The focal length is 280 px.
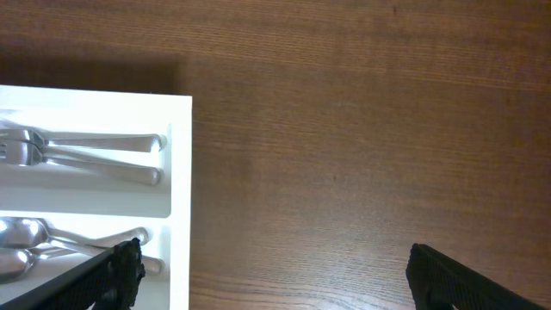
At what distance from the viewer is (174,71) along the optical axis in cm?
30.1

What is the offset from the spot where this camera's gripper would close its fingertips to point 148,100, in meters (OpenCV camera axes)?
(-0.113, -0.083, 0.158)

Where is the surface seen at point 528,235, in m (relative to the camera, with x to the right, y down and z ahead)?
(0.289, 0.092, 0.313)

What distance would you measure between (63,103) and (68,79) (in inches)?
2.63

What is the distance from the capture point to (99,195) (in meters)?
0.290

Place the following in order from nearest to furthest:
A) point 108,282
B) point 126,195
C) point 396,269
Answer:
point 108,282 < point 126,195 < point 396,269

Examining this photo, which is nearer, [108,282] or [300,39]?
[108,282]

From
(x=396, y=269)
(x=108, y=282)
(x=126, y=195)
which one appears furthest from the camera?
(x=396, y=269)

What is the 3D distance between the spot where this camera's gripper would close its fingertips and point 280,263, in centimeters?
24.1

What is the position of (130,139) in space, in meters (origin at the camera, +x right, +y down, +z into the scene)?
(-0.155, -0.015, 0.302)

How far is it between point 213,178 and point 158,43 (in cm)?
15.7

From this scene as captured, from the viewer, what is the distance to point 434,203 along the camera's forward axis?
311mm

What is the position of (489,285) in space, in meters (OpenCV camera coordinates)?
(0.050, 0.030, 0.064)

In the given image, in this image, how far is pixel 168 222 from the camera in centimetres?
26.5

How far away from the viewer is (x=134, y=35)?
298 millimetres

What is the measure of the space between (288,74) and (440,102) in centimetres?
16.8

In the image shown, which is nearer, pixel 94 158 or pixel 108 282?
pixel 108 282

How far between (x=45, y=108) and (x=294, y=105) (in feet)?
0.783

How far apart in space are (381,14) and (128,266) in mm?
320

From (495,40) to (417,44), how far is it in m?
0.083

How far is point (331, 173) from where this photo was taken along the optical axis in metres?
0.309

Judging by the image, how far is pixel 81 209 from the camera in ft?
0.885

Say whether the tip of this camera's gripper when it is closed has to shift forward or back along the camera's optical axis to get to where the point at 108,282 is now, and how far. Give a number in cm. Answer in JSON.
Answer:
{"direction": "back", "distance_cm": 1.8}

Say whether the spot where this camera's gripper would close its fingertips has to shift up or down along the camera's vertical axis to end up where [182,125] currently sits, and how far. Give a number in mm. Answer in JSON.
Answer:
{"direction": "up", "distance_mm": 61}

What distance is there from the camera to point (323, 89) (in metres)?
0.301

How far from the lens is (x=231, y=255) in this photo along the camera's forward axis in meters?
0.318
